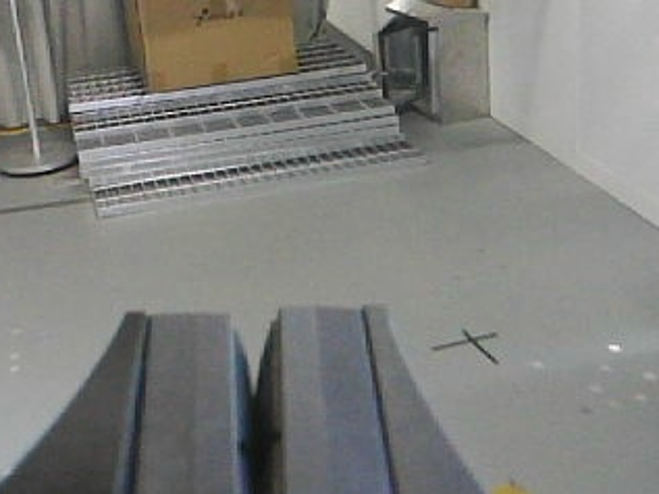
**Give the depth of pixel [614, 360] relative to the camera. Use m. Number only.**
1.987

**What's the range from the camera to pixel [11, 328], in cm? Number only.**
223.5

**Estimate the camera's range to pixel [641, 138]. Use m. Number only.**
2.552

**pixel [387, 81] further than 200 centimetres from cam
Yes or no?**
yes

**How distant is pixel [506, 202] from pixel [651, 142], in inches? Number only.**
15.9

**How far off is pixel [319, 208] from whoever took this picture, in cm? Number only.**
275.8

